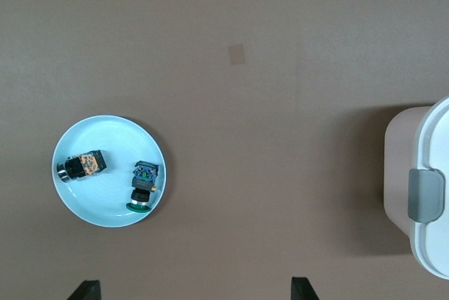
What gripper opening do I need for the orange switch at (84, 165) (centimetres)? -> 3.4 centimetres wide.
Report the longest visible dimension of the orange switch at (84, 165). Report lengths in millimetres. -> Roughly 72 millimetres at its longest.
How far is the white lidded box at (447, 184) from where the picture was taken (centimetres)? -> 37.4 centimetres, roughly.
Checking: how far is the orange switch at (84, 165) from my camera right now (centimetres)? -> About 50.4 centimetres.
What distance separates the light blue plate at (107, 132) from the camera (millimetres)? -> Estimated at 521 millimetres.
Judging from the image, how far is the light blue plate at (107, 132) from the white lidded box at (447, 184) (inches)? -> Somewhere around 18.9 inches.
